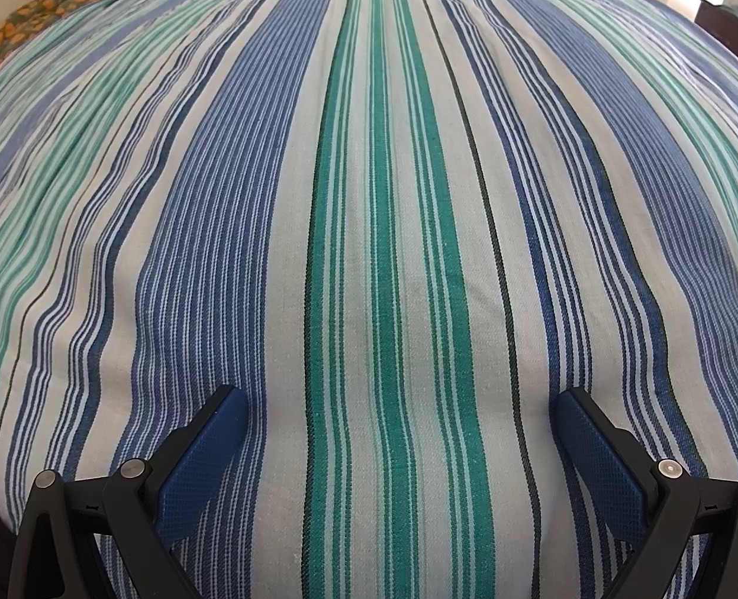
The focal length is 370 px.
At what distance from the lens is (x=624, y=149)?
0.423ft

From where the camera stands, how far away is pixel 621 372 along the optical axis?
0.097 metres

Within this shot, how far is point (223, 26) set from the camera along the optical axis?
0.732 ft

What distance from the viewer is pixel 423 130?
137mm

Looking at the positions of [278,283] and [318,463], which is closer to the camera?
[318,463]

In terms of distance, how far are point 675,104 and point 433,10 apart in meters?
0.184

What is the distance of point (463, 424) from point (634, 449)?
4.9cm

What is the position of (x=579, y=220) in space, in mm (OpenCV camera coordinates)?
(80, -30, 120)

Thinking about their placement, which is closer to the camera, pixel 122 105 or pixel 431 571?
pixel 431 571

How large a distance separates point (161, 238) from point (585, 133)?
0.624ft

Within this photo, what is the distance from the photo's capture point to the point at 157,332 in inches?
4.34

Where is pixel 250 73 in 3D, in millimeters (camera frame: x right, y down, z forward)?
(-71, -128, 172)

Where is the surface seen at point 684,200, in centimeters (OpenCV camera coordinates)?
(14.5, -4.5, 11.7)

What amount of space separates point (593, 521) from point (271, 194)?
0.156m

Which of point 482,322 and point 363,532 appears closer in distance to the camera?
point 363,532

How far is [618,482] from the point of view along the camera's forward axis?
2.48 inches

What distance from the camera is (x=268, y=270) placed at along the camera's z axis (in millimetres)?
118

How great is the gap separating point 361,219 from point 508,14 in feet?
0.764

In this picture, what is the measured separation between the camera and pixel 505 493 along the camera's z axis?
0.283 ft

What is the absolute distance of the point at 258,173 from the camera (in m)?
0.135

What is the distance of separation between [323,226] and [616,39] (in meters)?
0.297
